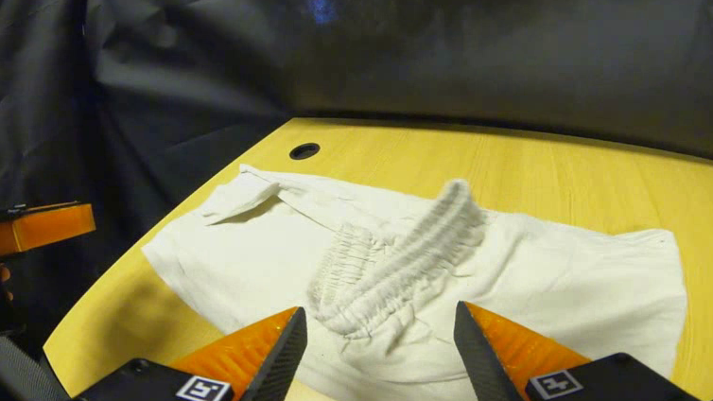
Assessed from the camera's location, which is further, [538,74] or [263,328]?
[538,74]

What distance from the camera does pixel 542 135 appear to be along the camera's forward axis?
0.409 metres

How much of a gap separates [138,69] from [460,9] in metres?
0.608

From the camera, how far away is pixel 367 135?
514mm

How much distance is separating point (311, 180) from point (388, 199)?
0.122 meters

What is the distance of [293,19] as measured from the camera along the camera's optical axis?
0.402 meters

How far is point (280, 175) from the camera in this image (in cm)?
44.5

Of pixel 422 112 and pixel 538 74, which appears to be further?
pixel 422 112

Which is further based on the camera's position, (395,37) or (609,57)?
(395,37)

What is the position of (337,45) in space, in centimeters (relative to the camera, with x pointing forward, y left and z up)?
(42.2, 3.4, 27.4)

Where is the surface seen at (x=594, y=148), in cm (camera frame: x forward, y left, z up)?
(35.4, -36.0, 8.6)

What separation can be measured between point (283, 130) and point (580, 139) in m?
0.560

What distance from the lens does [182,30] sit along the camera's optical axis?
1.468 feet

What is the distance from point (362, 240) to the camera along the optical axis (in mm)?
308

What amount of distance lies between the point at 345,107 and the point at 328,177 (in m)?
0.184

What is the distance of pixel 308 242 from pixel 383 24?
35.0cm

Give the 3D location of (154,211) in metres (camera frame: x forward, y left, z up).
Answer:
(0.664, 0.523, -0.037)

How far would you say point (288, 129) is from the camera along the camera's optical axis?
602 millimetres

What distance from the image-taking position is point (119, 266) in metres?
0.371

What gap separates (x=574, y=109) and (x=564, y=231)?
0.238m

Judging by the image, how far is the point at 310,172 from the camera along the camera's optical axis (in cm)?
45.8

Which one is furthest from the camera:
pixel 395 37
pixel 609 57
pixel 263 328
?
pixel 395 37

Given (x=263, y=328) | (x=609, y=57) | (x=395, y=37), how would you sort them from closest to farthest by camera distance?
(x=263, y=328) → (x=609, y=57) → (x=395, y=37)
